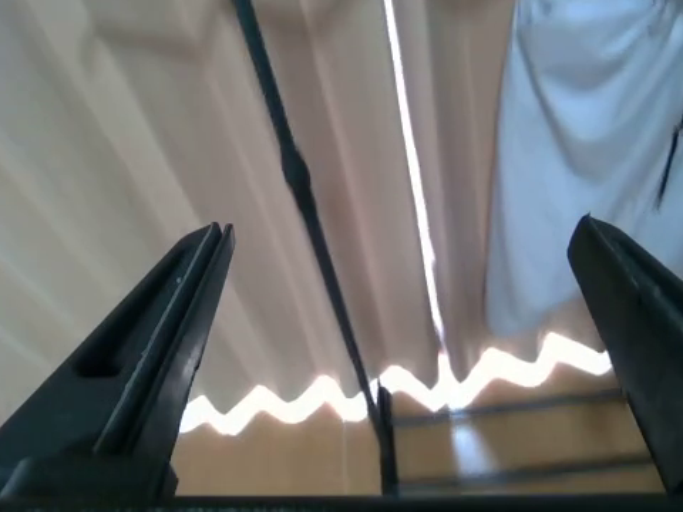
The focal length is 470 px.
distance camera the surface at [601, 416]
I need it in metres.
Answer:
That's 1.089 metres.
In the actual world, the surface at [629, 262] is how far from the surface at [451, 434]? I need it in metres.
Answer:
My estimate is 1.130 metres.
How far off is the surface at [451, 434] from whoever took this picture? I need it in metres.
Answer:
Estimated at 1.146 metres.
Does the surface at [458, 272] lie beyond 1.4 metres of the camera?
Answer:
No
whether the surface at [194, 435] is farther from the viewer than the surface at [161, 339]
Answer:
Yes
